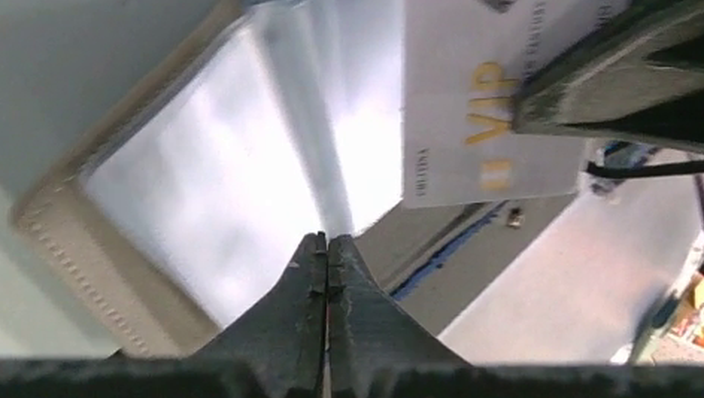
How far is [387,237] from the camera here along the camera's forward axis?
26.6 centimetres

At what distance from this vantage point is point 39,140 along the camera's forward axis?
143 mm

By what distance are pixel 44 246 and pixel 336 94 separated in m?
0.087

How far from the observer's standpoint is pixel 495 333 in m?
0.411

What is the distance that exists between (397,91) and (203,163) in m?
0.073

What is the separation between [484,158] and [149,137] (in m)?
0.092

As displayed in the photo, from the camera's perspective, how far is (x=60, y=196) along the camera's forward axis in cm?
15.3

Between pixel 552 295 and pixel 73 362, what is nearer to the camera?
pixel 73 362

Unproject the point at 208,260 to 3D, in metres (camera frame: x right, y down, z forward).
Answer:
(-0.041, 0.017, 0.183)

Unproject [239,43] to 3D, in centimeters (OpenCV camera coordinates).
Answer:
(-2.8, -3.8, 15.7)

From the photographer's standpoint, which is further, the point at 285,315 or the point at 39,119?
the point at 39,119

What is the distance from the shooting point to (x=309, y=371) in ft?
0.250

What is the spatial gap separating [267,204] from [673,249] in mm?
619

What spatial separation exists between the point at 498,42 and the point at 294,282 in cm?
8.4

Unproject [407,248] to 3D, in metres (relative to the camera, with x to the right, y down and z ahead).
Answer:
(0.024, 0.021, 0.282)

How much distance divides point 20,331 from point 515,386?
0.162 metres

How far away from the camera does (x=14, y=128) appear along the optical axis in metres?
0.138

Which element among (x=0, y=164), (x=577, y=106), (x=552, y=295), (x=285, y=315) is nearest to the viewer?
(x=285, y=315)

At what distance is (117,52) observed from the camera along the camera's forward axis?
0.481 feet

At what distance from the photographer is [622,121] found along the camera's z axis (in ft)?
0.560

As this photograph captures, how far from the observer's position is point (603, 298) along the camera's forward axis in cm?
57.1

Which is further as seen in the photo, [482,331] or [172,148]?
[482,331]

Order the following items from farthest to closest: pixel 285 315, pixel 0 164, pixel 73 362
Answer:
pixel 0 164 > pixel 285 315 > pixel 73 362
